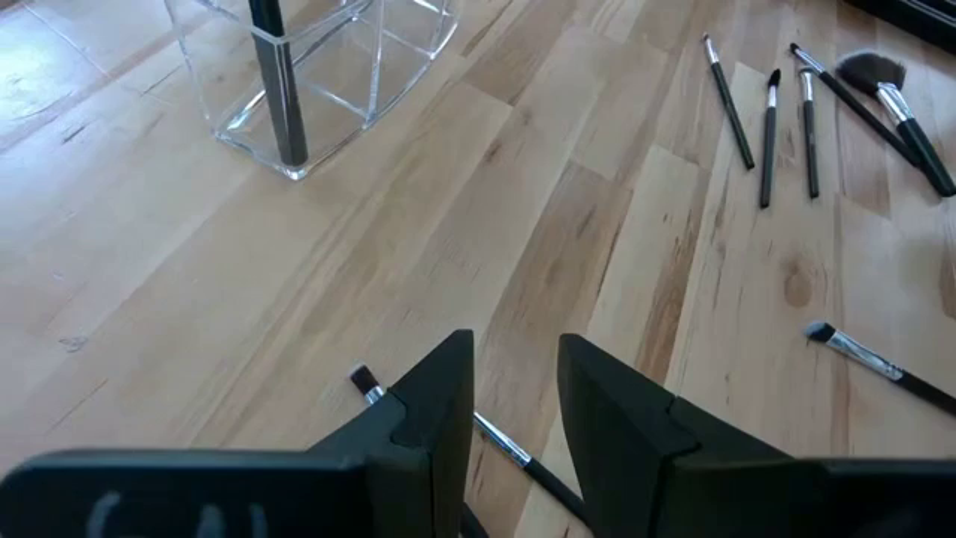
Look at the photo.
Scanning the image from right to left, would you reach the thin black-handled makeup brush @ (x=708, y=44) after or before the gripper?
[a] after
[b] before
[b] before
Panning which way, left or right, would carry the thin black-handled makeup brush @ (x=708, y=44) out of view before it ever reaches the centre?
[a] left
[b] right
[a] left
